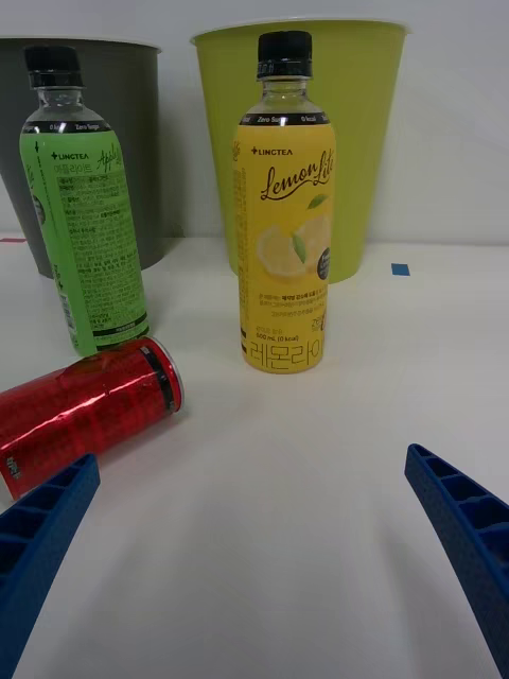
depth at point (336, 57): 0.33 m
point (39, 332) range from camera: 0.37 m
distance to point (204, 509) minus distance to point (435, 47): -0.25 m
